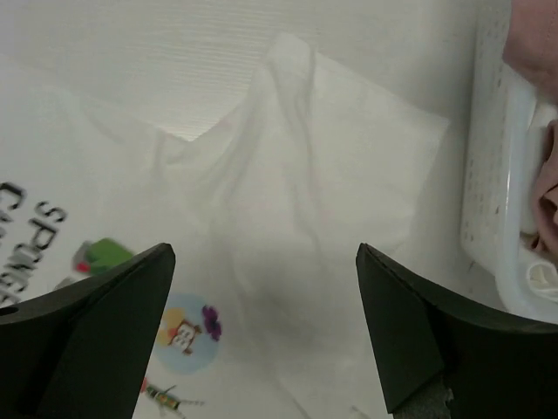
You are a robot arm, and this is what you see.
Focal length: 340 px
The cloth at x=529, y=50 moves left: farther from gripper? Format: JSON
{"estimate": false}
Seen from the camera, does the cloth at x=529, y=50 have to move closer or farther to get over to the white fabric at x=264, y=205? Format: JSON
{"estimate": "farther"}
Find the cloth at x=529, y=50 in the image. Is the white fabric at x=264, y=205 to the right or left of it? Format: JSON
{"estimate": "left"}
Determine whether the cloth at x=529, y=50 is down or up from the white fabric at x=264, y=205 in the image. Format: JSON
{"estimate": "up"}
